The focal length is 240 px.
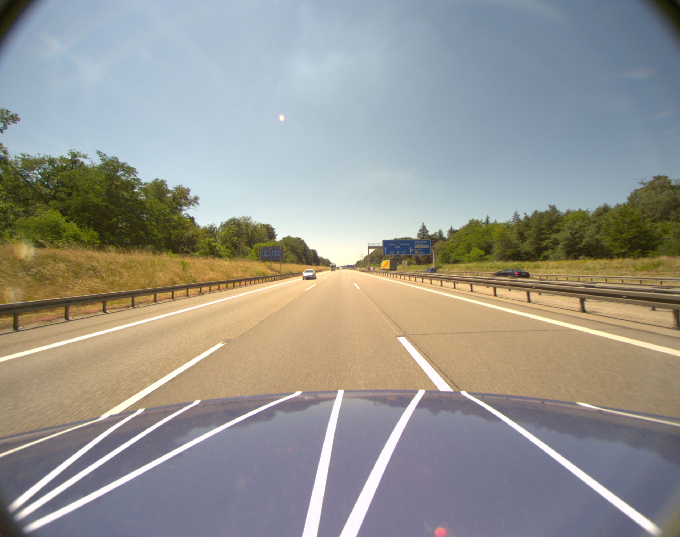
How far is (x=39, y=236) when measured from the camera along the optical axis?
19.3 meters

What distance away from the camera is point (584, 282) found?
2.45 m

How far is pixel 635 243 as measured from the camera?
112ft

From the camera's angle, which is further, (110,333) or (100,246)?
(100,246)

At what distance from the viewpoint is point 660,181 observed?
206ft

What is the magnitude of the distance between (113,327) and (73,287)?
6.54 metres

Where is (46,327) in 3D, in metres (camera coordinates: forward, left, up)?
(7.85, 9.69, -1.86)

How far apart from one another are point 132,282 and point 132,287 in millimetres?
295

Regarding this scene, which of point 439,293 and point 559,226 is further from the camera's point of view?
point 559,226

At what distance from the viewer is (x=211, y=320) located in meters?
8.15

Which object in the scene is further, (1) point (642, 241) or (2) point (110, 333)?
(1) point (642, 241)

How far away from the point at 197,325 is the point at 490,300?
36.3ft

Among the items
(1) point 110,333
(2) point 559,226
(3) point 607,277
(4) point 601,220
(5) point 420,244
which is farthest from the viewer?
(5) point 420,244

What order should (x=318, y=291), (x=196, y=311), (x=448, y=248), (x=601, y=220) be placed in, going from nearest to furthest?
(x=196, y=311) < (x=318, y=291) < (x=601, y=220) < (x=448, y=248)

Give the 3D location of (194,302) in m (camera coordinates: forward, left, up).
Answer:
(13.06, 8.05, -1.74)

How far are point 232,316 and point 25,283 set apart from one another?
9258 mm

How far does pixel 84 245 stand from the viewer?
870 inches

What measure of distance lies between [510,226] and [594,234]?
34.2m

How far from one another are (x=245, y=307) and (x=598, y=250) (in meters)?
49.5

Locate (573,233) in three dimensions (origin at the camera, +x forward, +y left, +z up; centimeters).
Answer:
(3689, -3593, 576)

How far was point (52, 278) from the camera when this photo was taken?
1089 centimetres

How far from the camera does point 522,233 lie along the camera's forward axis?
57.3m

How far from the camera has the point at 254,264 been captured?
37.5 metres
